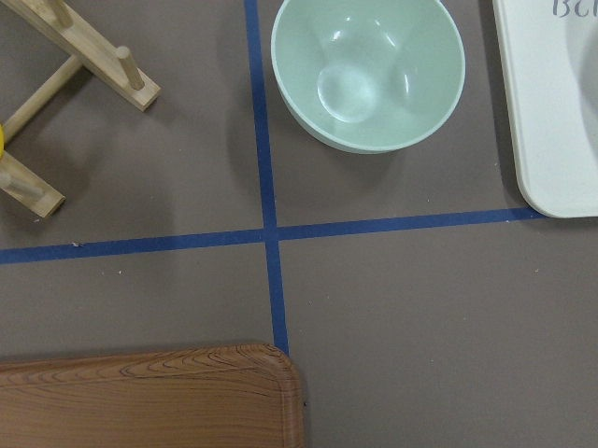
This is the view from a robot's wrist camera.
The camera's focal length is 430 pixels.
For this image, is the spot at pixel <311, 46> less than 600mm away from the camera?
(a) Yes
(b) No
a
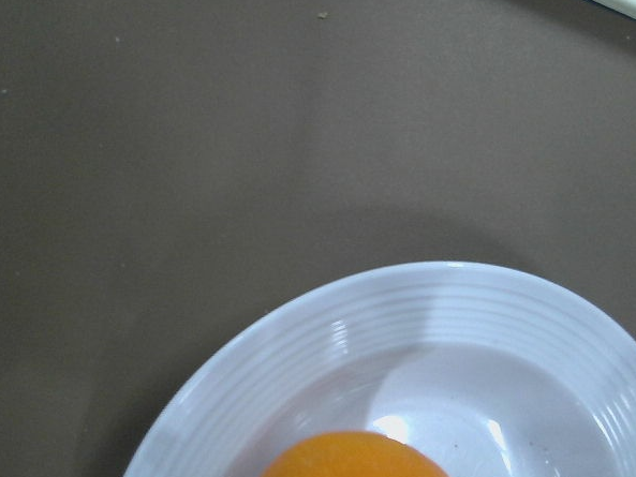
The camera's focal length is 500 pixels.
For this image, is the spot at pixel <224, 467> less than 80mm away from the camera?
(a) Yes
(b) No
b
